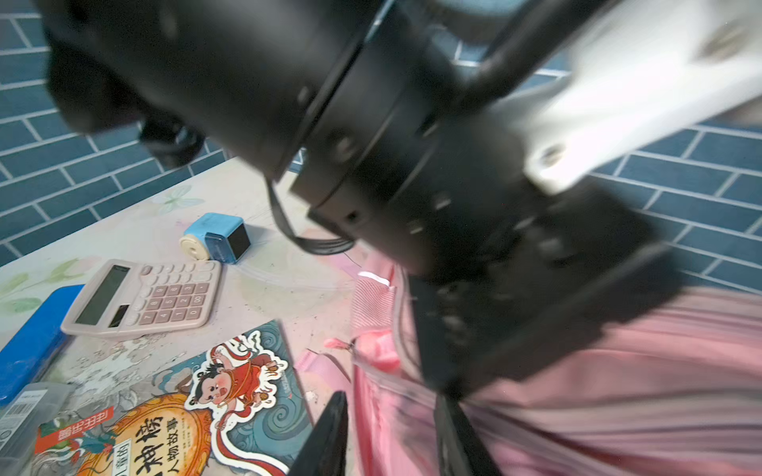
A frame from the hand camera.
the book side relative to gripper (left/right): left
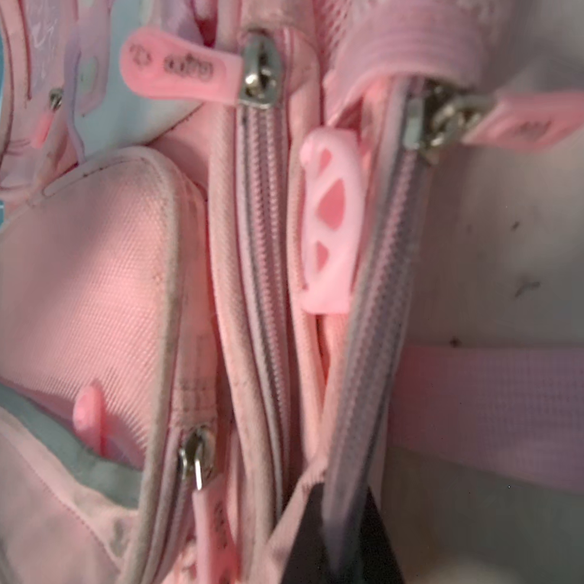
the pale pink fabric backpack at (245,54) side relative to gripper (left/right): left
